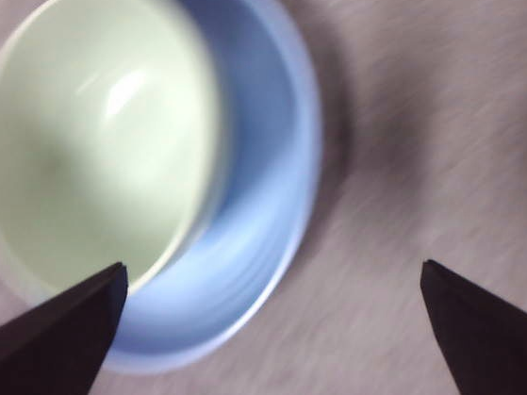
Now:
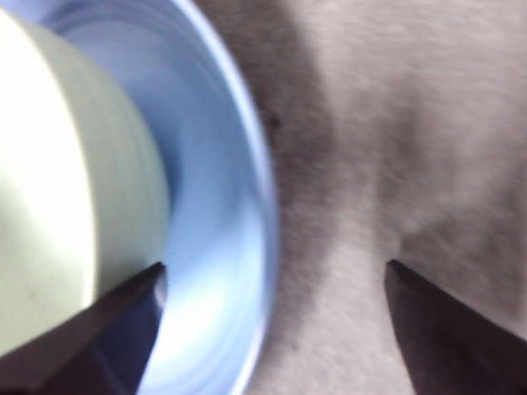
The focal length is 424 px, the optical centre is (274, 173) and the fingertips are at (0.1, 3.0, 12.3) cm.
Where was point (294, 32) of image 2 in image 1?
[324, 25]
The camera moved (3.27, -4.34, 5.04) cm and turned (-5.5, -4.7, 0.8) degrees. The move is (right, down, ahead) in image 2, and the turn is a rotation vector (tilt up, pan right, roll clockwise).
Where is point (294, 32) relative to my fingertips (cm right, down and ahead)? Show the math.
Match in image 1: (324, 25)
Lens distortion: small
Corrected for the turn = (324, 25) rotated by (5.5, 4.7, -0.8) degrees = (360, -26)
Disparity in x = 360 - 294 = 66 px
Pixels from centre = 360 - 274 = 86 px
Depth = (focal length * move right - pixels from centre * move ahead) / disparity = (424 * 3.27 - 86 * 5.04) / 66 = (1386.48 - 433.44) / 66 = 953.04 / 66 = 14.4 cm
Right of the camera = (x - centre x) * depth / focal length = (294 - 274) * 14.4 / 424 = 0.7 cm
Down from the camera = (y - centre y) * depth / focal length = (32 - 173) * 14.4 / 424 = -4.8 cm
From the fingertips = (right, down, depth) - fingertips = (0.7, -4.8, 14.4) - (0.1, 3.0, 12.3) = (0.6, -7.8, 2.1) cm
Between the fingers? no
